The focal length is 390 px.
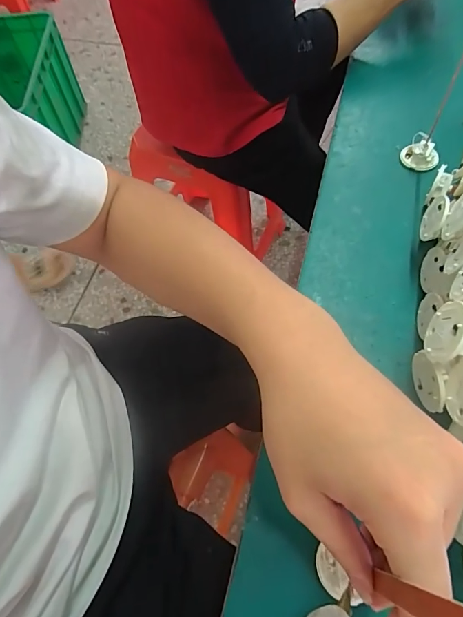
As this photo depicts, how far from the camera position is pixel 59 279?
4.149 ft

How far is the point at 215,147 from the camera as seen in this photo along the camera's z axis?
0.77 m

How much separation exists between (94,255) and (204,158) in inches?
20.87

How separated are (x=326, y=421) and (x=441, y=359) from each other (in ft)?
0.35

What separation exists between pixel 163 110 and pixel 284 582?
2.431 feet

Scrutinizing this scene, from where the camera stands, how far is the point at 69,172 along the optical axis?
0.858 feet

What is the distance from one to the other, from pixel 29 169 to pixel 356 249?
0.28m

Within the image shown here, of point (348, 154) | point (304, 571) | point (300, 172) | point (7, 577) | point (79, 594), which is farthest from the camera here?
point (300, 172)

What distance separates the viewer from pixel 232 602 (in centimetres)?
25.0

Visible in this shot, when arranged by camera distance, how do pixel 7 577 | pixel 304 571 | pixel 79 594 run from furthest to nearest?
pixel 79 594
pixel 7 577
pixel 304 571

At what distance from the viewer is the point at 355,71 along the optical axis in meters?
0.52

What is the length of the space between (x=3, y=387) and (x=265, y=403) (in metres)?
0.21

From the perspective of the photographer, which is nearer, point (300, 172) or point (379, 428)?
point (379, 428)

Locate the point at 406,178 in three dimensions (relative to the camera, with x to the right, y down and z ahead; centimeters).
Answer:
(19.1, -14.2, 42.3)

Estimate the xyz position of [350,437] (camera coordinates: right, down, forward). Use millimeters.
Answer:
(48, 52, 155)

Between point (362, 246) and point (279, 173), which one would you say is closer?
point (362, 246)

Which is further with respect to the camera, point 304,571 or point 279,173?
point 279,173

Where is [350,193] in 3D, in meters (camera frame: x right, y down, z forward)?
(0.128, -0.123, 0.418)

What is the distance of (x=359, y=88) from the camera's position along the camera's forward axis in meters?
0.50

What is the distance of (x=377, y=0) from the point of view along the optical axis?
18.78 inches

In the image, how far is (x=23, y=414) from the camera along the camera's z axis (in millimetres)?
305

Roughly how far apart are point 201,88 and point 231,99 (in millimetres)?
53

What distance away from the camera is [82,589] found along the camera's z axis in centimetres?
35.0
